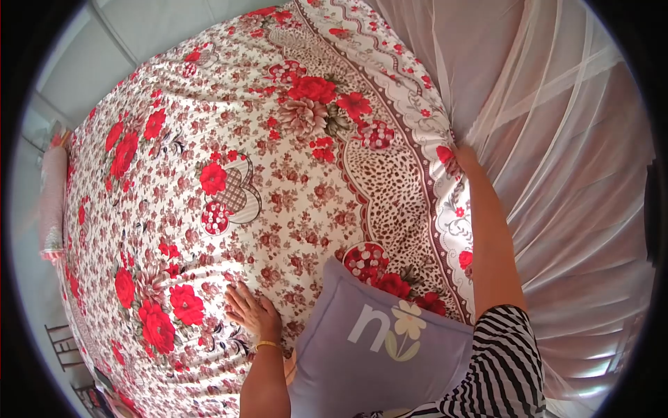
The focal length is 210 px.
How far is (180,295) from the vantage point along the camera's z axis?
403 mm

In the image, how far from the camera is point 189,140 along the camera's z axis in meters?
0.462

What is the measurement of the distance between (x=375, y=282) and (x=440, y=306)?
18.3 centimetres

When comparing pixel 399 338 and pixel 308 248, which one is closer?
pixel 399 338

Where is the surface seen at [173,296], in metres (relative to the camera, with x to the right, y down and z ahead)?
(-0.417, 0.214, 0.400)

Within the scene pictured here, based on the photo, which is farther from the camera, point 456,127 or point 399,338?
point 456,127

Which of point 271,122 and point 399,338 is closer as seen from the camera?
point 399,338

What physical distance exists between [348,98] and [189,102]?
1.540 feet

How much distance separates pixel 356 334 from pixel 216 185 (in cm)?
44.5

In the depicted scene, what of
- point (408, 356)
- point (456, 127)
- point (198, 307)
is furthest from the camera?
point (456, 127)

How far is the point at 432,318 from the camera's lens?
0.380m

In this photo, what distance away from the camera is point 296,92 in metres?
0.497

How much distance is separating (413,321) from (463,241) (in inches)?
8.93

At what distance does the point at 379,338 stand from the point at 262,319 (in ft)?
0.879

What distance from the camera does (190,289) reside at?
1.344 ft

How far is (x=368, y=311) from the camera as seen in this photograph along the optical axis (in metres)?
0.348

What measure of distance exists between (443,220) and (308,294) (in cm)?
34.9

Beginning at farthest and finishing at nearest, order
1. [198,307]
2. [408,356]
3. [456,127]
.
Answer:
[456,127]
[198,307]
[408,356]

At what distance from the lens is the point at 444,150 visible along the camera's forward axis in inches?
17.53

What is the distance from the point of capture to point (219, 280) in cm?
43.3

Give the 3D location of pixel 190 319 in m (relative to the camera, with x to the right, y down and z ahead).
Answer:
(-0.371, 0.271, 0.399)

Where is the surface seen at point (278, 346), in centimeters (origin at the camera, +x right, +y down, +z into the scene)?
(-12.1, 28.1, 37.3)

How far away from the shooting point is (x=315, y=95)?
0.501 m
